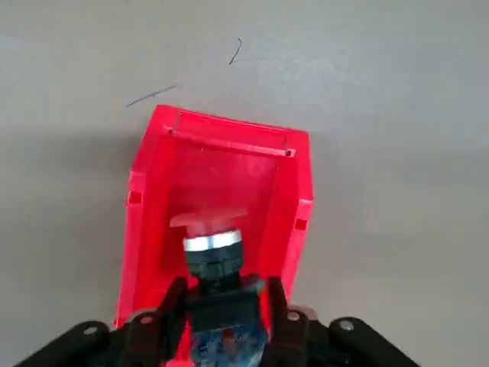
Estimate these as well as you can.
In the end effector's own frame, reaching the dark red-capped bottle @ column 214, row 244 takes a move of 0.6 centimeters left, 2.9 centimeters up and 1.6 centimeters back.
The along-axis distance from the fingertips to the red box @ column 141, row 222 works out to 3.4 centimeters.
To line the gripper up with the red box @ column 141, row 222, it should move 5.7 centimeters left and 2.7 centimeters up.
